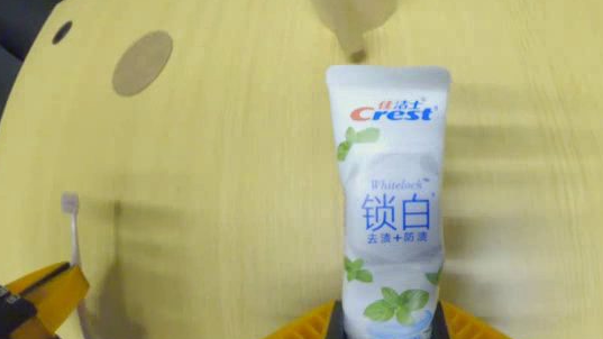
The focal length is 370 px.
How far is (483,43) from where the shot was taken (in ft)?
0.772

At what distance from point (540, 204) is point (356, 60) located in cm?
17.6

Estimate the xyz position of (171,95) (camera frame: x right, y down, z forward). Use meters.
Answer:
(-0.124, -0.077, 0.327)

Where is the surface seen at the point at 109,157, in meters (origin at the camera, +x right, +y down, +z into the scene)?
(-0.191, -0.014, 0.328)

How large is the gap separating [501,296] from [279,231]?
143mm

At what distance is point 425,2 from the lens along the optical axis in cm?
27.0

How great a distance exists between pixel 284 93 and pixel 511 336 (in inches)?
9.55

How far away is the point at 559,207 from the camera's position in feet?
0.577

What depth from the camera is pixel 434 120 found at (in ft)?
0.363

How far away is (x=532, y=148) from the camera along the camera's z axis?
0.195 meters

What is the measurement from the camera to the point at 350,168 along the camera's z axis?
4.61 inches

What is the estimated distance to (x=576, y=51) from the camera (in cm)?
20.5

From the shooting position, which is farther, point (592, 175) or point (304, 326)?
point (592, 175)

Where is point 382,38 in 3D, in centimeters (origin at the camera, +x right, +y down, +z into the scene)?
(5.9, -11.7, 26.8)

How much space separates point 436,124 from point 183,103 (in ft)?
0.846

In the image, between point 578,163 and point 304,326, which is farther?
point 578,163

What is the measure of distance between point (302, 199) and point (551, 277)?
0.534 feet

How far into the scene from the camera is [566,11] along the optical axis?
0.723 ft

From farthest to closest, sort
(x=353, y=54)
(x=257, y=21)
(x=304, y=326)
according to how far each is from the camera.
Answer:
(x=257, y=21)
(x=353, y=54)
(x=304, y=326)

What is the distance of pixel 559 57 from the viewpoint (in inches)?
8.22

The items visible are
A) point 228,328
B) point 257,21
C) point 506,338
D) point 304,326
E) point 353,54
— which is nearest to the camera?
point 506,338

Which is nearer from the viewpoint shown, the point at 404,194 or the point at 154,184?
the point at 404,194

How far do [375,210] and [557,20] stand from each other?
255mm
